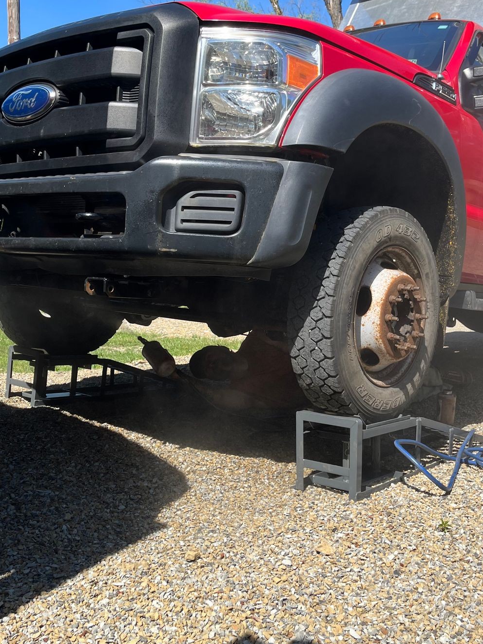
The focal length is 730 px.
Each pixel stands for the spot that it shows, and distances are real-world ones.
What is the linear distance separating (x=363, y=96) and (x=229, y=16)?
0.58 meters

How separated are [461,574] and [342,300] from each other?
1.01 metres

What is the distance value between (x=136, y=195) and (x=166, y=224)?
0.15 meters

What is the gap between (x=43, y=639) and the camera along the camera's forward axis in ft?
6.37

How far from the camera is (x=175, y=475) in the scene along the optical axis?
3.26 meters

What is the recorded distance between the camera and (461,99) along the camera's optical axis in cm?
370

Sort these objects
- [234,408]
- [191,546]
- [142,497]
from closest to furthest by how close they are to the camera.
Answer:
[191,546], [142,497], [234,408]

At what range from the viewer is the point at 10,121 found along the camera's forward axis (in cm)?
293

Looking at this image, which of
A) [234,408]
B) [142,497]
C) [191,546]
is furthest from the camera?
[234,408]

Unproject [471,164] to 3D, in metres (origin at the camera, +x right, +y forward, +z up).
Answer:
(1.19, 3.72, 0.82)

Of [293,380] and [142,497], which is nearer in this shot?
[142,497]

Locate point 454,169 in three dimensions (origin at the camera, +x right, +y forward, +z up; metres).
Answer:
(0.98, 3.33, 0.71)

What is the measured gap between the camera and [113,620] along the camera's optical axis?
204 cm

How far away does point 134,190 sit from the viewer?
251cm

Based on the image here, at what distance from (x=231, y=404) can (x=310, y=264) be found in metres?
1.26

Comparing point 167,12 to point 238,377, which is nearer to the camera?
point 167,12

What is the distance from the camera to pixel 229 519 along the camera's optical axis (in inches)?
108

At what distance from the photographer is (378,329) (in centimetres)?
286

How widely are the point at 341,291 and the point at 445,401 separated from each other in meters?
1.50

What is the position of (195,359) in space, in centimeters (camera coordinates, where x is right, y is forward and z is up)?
(-26, 406, -21)

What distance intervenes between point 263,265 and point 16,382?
8.38 ft

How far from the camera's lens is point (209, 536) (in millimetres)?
2585

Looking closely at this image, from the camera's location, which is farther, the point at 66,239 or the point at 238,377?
the point at 238,377
